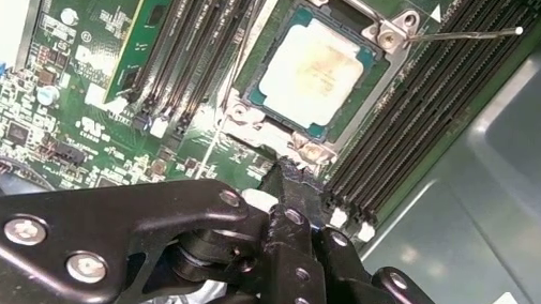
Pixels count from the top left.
Tell me if the cpu is wider than 10 cm. Reply YES or NO.

NO.

Find the distance between the cpu and the camera. Round it.

That's 21 cm.

